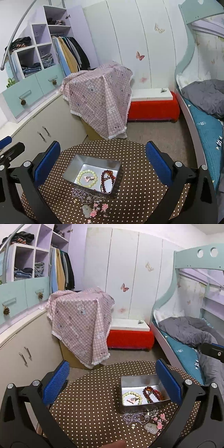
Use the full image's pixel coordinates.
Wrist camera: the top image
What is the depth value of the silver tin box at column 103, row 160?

about 26.9 centimetres

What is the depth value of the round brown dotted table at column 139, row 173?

about 26.6 centimetres

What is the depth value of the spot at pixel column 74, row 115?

about 115.1 centimetres

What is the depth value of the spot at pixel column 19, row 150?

about 11.6 centimetres

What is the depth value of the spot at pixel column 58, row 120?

about 92.2 centimetres

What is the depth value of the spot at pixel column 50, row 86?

about 92.5 centimetres

